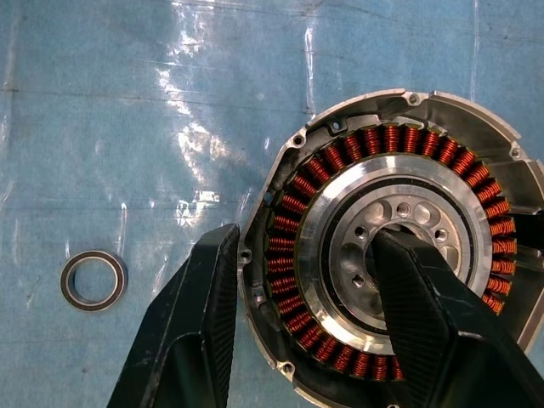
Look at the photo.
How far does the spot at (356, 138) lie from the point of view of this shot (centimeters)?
10.0
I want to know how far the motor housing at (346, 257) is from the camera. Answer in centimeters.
10.0
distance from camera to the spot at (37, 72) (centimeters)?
10.8
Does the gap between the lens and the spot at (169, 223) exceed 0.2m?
no
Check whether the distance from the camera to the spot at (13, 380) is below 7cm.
no
